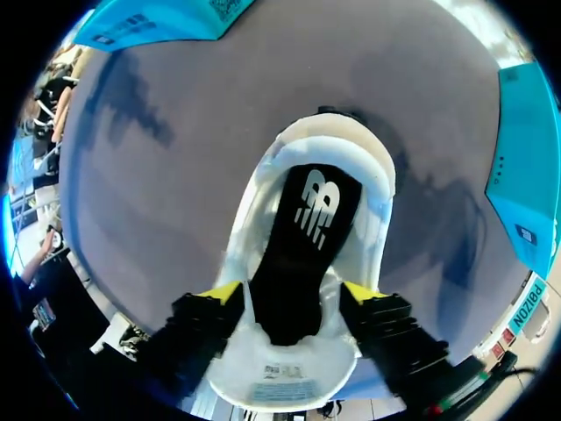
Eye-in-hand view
Is the point at (178, 206) out past 31 centimeters from the camera?
no
How far back from the lens is the point at (313, 183) (cm)? A rough figure will do. Reply in plain English.
It's about 13 centimeters away.
The point at (439, 128) — depth (cm)? A rough figure will do. Reply in plain English.
14 centimeters or so.
Using depth, how far is the point at (439, 128) from the point at (152, 327) (cm)? A rough figure will do. Reply in plain English.
Roughly 64 centimeters.
